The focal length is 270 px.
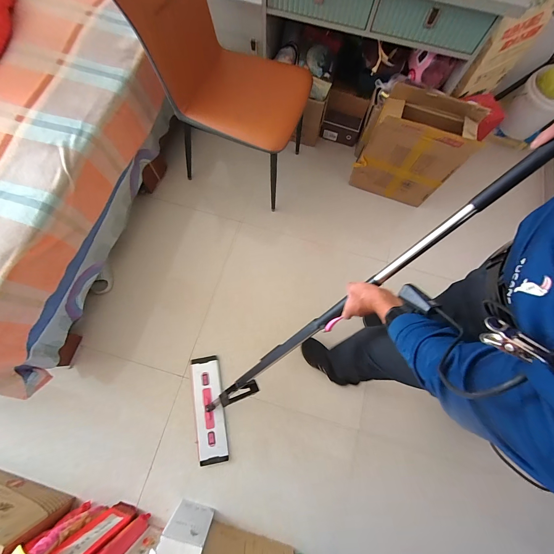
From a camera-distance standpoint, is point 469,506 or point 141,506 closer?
point 141,506

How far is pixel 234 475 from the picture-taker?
1.111 metres

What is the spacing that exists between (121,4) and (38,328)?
1.058m

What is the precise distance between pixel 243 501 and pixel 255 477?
0.090 meters

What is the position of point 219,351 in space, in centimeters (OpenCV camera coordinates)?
(-26.3, 34.1, 121.4)

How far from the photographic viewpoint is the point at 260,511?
1078 millimetres

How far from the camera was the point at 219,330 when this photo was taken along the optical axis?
4.074 ft

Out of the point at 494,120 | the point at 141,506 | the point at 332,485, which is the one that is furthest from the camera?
the point at 494,120

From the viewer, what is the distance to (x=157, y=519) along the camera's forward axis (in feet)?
3.376

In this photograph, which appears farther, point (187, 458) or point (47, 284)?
point (187, 458)

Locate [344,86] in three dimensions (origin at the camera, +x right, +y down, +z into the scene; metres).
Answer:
(0.326, -0.920, 1.283)

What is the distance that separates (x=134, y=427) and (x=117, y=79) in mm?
1483

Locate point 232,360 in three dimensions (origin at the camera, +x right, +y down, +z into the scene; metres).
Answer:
(-0.205, 0.383, 1.213)

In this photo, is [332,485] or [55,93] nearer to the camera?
[55,93]

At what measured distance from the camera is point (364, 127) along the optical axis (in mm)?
1382

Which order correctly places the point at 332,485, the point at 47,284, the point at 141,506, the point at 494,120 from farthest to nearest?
the point at 494,120, the point at 332,485, the point at 141,506, the point at 47,284

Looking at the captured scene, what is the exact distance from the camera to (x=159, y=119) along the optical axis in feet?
4.066

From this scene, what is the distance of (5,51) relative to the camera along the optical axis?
1072 mm

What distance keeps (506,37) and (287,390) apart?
176.2 cm

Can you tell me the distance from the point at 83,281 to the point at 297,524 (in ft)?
4.336

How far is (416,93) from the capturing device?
3.572ft

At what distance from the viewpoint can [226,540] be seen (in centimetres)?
94.7

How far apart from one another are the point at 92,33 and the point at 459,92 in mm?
1641
